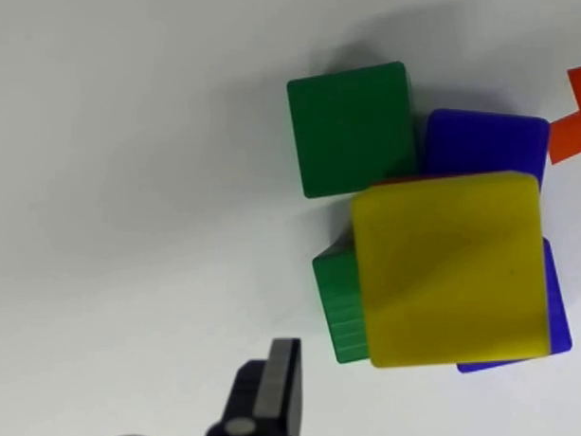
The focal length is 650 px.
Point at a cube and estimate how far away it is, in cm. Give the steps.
Pixel: (352, 114)
Edge pixels: (294, 140), (412, 121)
Span in pixels = √((412 − 294)² + (140 − 121)²) = 120 px
Actual span ≈ 5.0 cm
Distance = focal length × actual span / span in pixels = 650 × 5.0 / 120 = 27.1 cm
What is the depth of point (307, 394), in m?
0.350
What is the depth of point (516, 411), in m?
0.335
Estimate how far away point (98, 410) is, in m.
0.370
